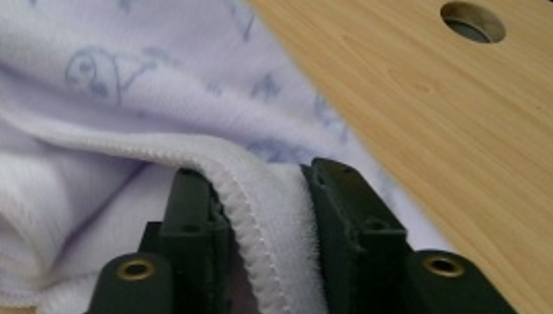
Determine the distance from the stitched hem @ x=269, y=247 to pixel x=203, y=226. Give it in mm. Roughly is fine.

15

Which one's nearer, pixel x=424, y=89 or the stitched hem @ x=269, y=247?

stitched hem @ x=269, y=247

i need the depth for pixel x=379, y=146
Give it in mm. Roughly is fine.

256

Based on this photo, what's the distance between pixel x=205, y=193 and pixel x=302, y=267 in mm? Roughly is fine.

24

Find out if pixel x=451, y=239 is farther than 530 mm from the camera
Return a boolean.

False

